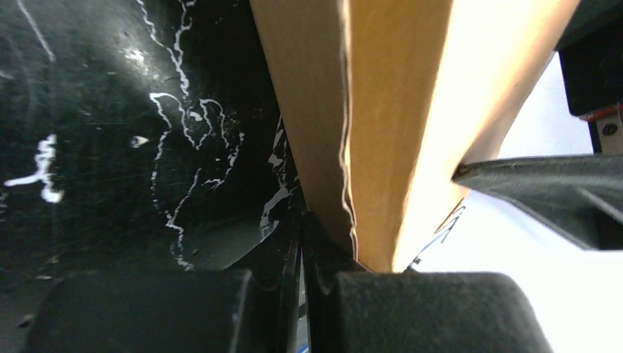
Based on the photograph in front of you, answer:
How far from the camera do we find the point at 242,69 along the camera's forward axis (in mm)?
87

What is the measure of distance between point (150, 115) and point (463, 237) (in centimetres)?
66.4

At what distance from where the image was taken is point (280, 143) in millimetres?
116

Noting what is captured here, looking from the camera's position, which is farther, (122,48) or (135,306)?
(122,48)

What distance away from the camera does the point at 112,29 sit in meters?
0.06

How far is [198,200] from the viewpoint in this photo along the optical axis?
0.10 m

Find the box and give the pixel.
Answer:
[381, 109]

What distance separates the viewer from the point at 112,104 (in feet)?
0.22

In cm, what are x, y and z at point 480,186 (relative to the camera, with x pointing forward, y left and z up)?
(12.6, -7.0, -0.3)

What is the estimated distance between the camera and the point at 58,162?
6.6 cm

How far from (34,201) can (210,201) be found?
4.7 cm

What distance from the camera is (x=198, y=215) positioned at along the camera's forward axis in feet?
0.35

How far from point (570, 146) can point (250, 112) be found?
0.59 metres

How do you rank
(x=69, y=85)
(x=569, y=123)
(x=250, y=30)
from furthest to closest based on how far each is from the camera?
(x=569, y=123) > (x=250, y=30) > (x=69, y=85)

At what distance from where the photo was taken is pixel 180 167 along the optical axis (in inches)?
3.54

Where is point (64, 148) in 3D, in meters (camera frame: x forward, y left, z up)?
(0.066, 0.051, 0.007)
